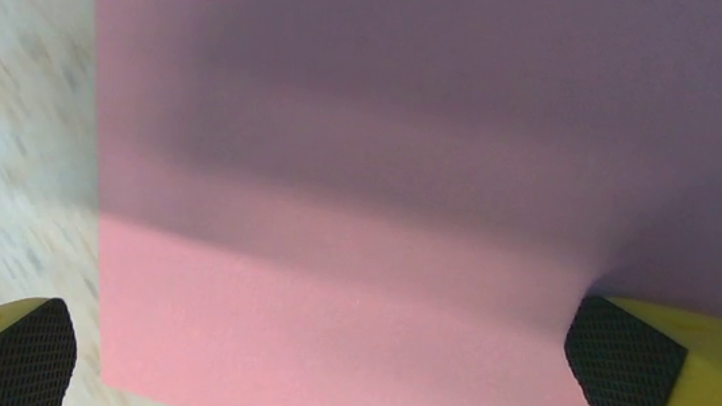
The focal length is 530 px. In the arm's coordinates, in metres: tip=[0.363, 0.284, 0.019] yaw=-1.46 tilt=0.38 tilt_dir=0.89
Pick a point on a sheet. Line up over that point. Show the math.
Sheet: at (396, 136)
Where the gripper would land: (341, 293)
Offset right in the picture ~ 0.010 m
Offset up in the picture ~ 0.032 m
Picture right, in the arm's axes = (cos(yaw), sin(yaw)) = (cos(-1.46), sin(-1.46)) = (0.111, -0.994)
Picture up, in the arm's axes = (-sin(yaw), cos(yaw)) = (0.994, 0.111)
Move = offset right * picture right + offset up * picture up = 0.010 * (0.111, -0.994) + 0.032 * (0.994, 0.111) = (0.033, -0.006) m
Target = tip + move = (0.363, 0.284) + (0.033, -0.006) = (0.396, 0.278) m
Length of the move = sqrt(0.033**2 + (-0.006)**2) = 0.034 m
Already lined up (within 0.02 m)? 0.034 >= 0.02, so no
